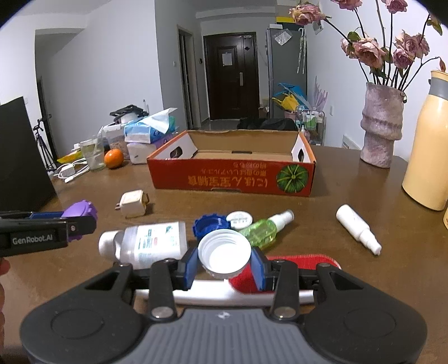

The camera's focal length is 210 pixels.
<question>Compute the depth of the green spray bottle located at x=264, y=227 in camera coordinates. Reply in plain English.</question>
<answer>Close to 10.6 inches.</answer>
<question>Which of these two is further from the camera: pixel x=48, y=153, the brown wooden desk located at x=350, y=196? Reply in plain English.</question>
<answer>Pixel x=48, y=153 is more distant.</answer>
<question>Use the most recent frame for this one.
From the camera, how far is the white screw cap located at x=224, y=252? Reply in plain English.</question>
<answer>Looks like 5.7 inches.</answer>
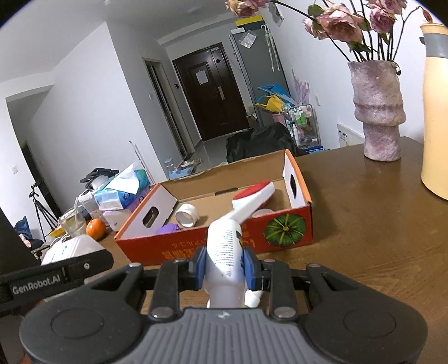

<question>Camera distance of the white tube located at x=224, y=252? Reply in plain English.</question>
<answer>Its depth is about 5.0 inches.</answer>
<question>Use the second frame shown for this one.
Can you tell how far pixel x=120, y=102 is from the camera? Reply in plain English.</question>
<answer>Roughly 91.8 inches from the viewpoint.</answer>
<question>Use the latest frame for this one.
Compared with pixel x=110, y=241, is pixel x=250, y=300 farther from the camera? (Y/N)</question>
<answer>N.</answer>
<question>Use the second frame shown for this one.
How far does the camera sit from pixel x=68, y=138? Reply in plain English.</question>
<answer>The depth is 102.4 inches.</answer>
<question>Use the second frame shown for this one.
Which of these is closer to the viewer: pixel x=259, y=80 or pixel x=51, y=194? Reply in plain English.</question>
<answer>Looks like pixel x=259, y=80.</answer>
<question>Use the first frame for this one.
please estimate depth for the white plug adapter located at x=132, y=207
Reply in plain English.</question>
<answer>Roughly 13.6 inches.</answer>
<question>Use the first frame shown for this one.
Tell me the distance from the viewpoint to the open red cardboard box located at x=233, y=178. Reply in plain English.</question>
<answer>It's 15.1 inches away.</answer>
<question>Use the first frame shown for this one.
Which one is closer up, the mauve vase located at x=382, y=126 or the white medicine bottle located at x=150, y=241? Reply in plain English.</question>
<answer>The white medicine bottle, it seems.</answer>
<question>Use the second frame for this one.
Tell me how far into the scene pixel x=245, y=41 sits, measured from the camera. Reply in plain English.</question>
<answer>Estimated at 86.7 inches.</answer>
